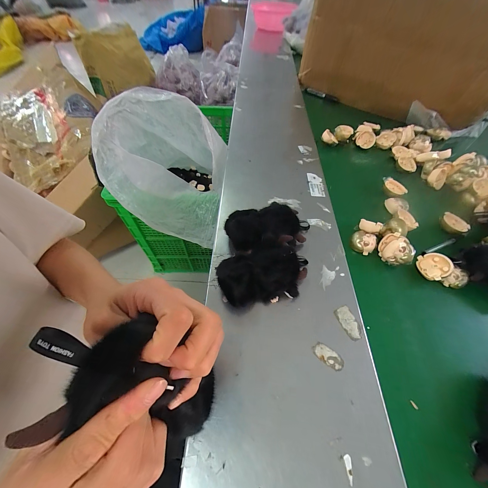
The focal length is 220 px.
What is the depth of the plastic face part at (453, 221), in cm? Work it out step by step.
Edges: (441, 217), (466, 232)
Physical span ~ 6.3 cm
Apparent span = sqrt((466 - 441)**2 + (232 - 217)**2) = 29 px
Depth = focal length * physical span / apparent span = 220 * 6.3 / 29 = 47.8 cm
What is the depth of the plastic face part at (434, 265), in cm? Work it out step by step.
Edges: (415, 265), (454, 265)
Physical span ~ 7.0 cm
Apparent span = 454 - 415 = 39 px
Depth = focal length * physical span / apparent span = 220 * 7.0 / 39 = 39.5 cm
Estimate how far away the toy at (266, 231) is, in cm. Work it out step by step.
Edges: (225, 234), (307, 222)
Physical span ~ 14.8 cm
Apparent span = sqrt((307 - 225)**2 + (234 - 222)**2) = 83 px
Depth = focal length * physical span / apparent span = 220 * 14.8 / 83 = 39.2 cm
